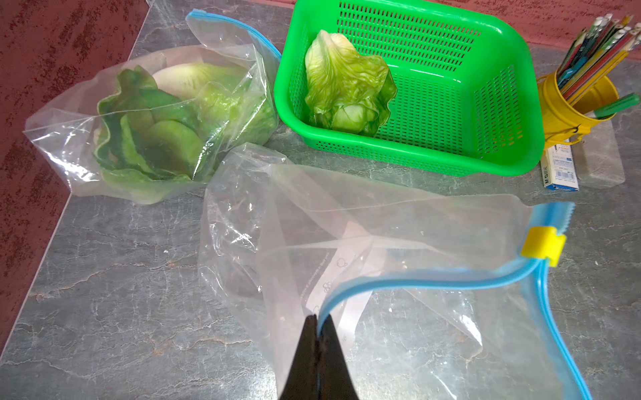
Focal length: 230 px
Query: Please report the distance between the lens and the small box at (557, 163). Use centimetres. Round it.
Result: Around 40 centimetres
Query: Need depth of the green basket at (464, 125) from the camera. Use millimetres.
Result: Around 419 millimetres
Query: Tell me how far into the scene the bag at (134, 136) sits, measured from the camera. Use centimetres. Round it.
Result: Around 20 centimetres
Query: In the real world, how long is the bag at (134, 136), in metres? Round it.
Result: Around 0.26 metres
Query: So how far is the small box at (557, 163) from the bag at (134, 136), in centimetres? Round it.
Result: Around 62 centimetres
